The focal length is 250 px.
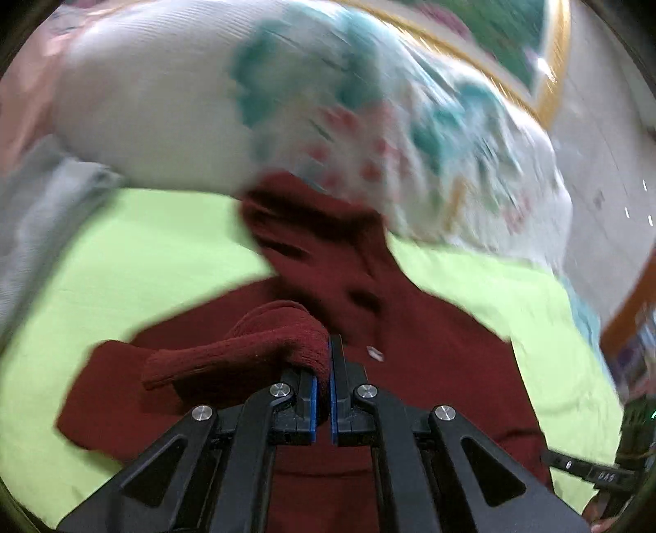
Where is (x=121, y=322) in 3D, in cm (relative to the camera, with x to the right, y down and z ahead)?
(-20.8, 4.6, 19.9)

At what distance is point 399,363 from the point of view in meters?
0.271

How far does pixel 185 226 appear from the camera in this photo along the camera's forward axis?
309 mm

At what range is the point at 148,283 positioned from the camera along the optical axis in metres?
0.238

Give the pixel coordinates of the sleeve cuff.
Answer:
(283,340)

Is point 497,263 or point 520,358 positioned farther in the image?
point 497,263

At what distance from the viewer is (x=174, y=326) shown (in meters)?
0.220

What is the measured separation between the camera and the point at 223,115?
0.283 m

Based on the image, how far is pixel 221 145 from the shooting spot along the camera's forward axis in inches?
12.25

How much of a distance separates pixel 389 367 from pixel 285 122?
33.9 centimetres

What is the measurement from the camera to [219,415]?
0.233 ft

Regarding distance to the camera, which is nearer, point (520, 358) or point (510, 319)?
point (520, 358)

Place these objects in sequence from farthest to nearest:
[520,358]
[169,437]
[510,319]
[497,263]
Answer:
1. [497,263]
2. [510,319]
3. [520,358]
4. [169,437]

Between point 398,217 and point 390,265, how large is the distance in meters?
0.112

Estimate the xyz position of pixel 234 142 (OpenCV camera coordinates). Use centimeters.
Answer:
(-12.8, -19.4, 31.2)

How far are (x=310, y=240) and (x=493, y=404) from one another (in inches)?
13.38

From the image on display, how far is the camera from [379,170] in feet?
1.157

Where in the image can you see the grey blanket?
(37, 213)

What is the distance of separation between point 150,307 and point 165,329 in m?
0.034
